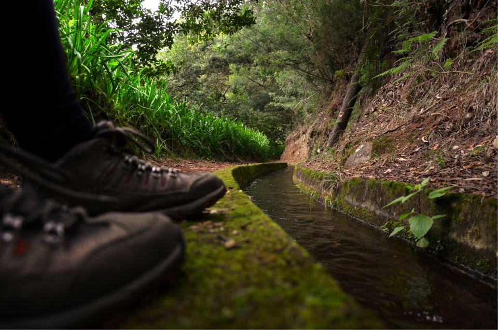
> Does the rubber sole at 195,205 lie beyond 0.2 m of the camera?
Yes.
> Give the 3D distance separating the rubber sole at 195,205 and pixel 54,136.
0.245 m.
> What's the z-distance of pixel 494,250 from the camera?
0.651 m.
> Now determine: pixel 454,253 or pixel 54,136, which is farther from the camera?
Pixel 454,253.
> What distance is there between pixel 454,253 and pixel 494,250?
0.080 m.
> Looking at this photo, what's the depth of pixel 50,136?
0.508 m.
